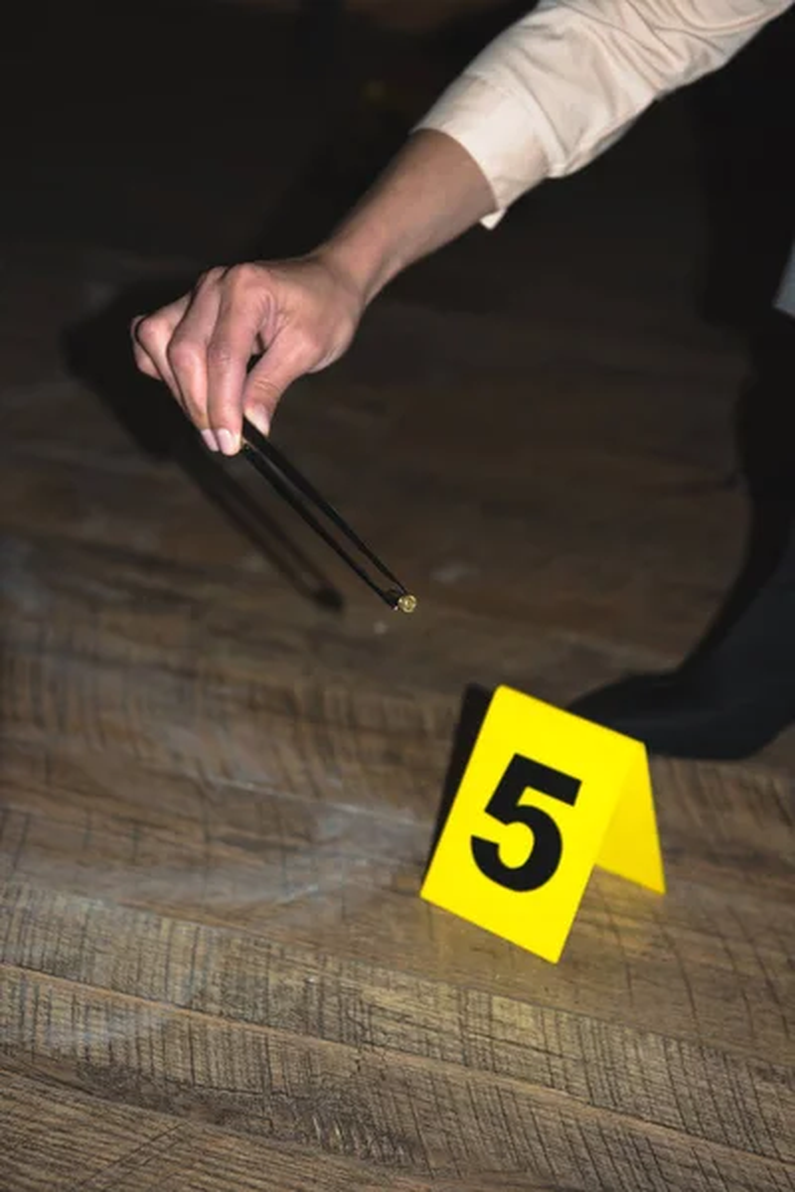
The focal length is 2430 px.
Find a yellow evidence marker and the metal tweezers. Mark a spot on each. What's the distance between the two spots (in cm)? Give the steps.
Yellow evidence marker: at (543, 823), depth ~ 114.8 cm
Metal tweezers: at (311, 517), depth ~ 107.4 cm
Gap in the image plane ~ 17.8 cm
Depth gap = 114.8 - 107.4 = 7.4 cm
Straight-line distance = sqrt(gap in the image plane**2 + depth gap**2) = sqrt(17.8**2 + 7.4**2) = 19.3 cm
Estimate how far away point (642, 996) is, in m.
1.14
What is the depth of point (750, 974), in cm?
116.6
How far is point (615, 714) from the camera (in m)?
1.33
